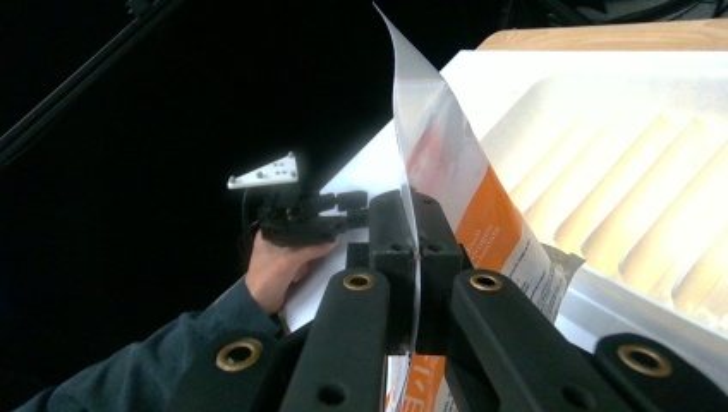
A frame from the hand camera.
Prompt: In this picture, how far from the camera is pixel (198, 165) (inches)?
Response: Around 43.1 inches.

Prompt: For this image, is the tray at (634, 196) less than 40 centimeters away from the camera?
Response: Yes.

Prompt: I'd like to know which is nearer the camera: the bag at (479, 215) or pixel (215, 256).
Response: The bag at (479, 215).

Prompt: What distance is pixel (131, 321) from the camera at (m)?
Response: Around 1.181 meters.

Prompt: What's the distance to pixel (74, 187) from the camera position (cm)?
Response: Around 98.5 centimeters.

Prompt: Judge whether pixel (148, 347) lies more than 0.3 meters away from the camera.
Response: Yes.

